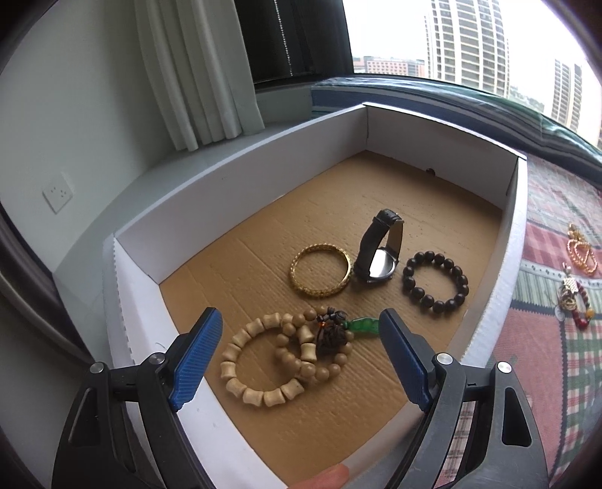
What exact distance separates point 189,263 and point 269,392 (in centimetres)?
22.4

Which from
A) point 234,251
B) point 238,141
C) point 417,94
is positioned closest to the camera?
point 234,251

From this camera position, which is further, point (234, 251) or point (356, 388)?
point (234, 251)

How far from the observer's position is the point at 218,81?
54.1 centimetres

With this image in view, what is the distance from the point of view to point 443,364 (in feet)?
0.214

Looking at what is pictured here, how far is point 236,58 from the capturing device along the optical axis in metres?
0.497

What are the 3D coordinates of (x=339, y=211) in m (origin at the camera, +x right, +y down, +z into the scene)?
(0.060, -0.055, 0.336)

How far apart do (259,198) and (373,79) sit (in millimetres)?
568

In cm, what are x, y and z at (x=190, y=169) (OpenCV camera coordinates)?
(-32.0, -23.7, 60.7)

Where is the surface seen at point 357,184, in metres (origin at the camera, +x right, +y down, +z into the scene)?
(0.101, -0.111, 0.378)

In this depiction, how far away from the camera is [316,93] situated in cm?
59.8

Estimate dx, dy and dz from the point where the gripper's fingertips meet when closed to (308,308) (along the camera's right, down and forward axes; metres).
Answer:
(0.011, 0.027, 0.110)

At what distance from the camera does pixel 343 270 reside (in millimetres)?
264

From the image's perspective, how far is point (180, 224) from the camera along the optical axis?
292 mm

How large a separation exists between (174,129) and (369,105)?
2.288ft

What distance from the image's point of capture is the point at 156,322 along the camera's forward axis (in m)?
0.202

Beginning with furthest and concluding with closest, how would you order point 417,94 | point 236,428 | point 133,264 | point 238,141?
point 238,141, point 417,94, point 133,264, point 236,428

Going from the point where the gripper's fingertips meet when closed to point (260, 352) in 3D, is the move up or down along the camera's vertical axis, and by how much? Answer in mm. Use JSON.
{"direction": "down", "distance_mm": 68}

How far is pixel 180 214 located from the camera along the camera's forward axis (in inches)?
11.29

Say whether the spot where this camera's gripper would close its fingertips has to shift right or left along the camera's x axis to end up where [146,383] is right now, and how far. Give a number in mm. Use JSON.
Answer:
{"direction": "left", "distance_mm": 51}

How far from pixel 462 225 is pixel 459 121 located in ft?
1.403

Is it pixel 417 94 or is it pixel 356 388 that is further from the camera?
pixel 417 94

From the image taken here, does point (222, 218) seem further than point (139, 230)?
Yes

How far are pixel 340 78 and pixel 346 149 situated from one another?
400mm

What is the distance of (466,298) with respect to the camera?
20.5cm

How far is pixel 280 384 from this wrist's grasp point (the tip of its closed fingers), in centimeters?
10.8

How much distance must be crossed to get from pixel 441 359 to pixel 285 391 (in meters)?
0.149
